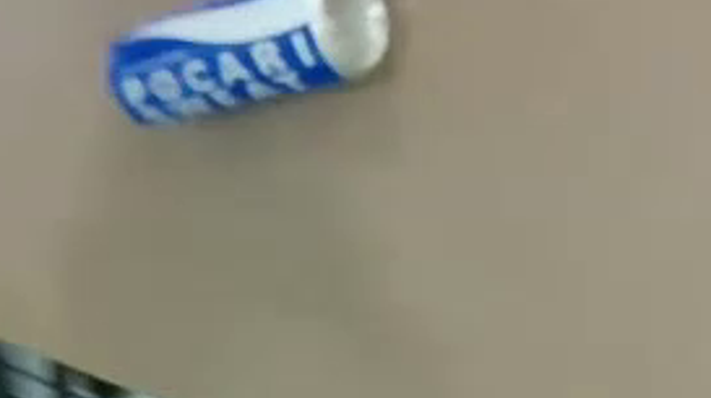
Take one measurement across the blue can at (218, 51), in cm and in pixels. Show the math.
Physical size ≈ 13.6 cm
Edges: (111, 79), (386, 10)
Size in pixels = √((386 − 111)² + (79 − 10)²) = 284 px
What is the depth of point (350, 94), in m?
0.43
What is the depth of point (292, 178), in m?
0.46
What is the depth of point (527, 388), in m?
0.39
